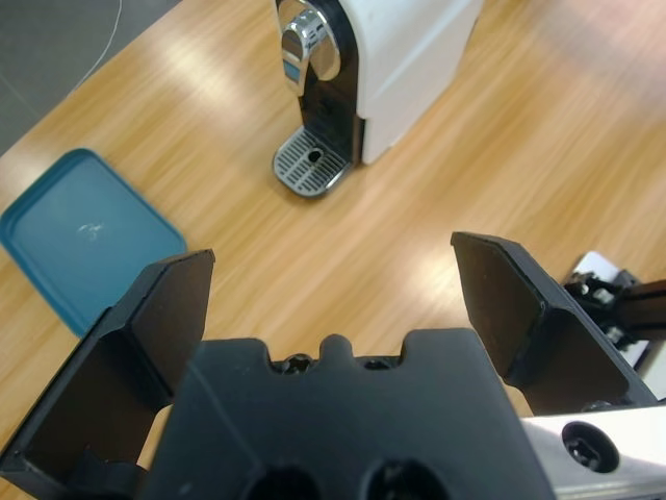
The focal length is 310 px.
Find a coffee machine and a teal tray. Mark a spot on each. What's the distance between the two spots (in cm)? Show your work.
Coffee machine: at (365, 74), depth ≈ 25.3 cm
Teal tray: at (79, 240), depth ≈ 39.9 cm
Gap across the image ≈ 37.9 cm
Depth gap = 39.9 − 25.3 = 14.6 cm
Straight-line distance = √(gap across the image² + depth gap²) = √(37.9² + 14.6²) = 40.6 cm
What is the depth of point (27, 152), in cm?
42.9
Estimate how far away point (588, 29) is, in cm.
44.6
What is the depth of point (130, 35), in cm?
145.3
